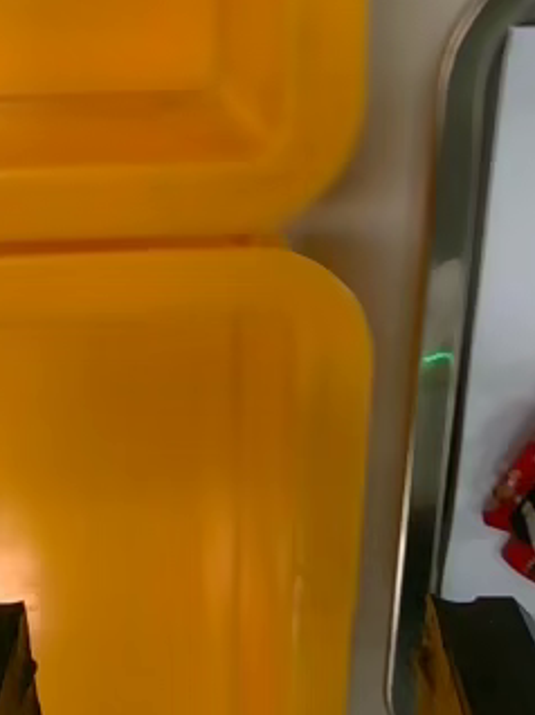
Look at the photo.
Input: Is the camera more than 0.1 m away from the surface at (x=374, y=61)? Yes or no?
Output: Yes
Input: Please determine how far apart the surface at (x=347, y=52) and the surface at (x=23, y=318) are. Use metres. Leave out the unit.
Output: 0.084
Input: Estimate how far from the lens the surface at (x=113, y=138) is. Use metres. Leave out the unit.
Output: 0.189
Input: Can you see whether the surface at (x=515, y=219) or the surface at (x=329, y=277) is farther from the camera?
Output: surface at (x=515, y=219)
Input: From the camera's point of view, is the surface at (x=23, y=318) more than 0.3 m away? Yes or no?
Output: No
